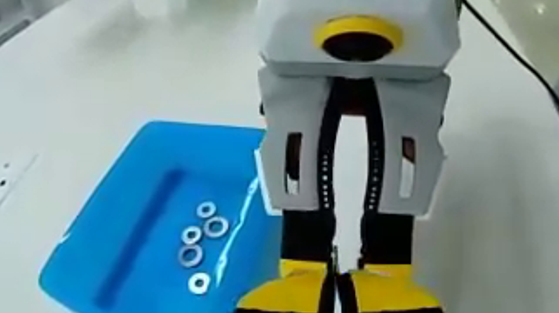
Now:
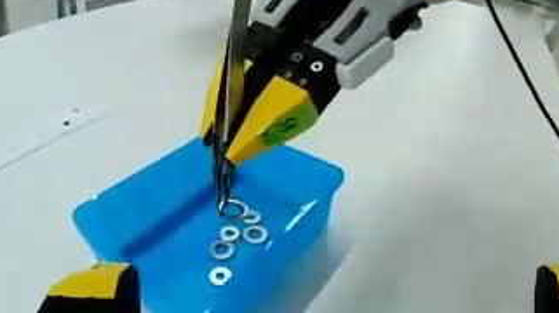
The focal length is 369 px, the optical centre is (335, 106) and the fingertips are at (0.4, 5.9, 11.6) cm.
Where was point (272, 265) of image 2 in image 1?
[245, 252]
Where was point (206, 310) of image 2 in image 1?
out of view
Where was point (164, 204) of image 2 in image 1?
[122, 228]
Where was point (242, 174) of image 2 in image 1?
[181, 169]
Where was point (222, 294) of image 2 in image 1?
[209, 302]
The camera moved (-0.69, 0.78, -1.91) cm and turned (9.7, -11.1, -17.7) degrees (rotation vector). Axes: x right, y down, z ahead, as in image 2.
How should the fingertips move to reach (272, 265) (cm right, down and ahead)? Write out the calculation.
Same point in image 1: (245, 252)
Lens distortion: too large to triangulate
Estimated depth ≈ 21.4 cm
Right of the camera ≈ -4.0 cm
Down from the camera ≈ 10.0 cm
Offset = (right, down, depth) − fingertips = (-4.0, 10.0, 21.4) − (0.4, 5.9, 11.6) = (-4.4, 4.1, 9.8) cm
Would closing now pinch that exact spot? no
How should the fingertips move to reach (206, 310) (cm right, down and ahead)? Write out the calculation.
Same point in image 1: out of view, so can't triangulate
Estimated depth ≈ 15.6 cm
Right of the camera ≈ -6.5 cm
Down from the camera ≈ 10.2 cm
Offset = (right, down, depth) − fingertips = (-6.5, 10.2, 15.6) − (0.4, 5.9, 11.6) = (-6.9, 4.3, 4.0) cm
Would closing now pinch that exact spot? no
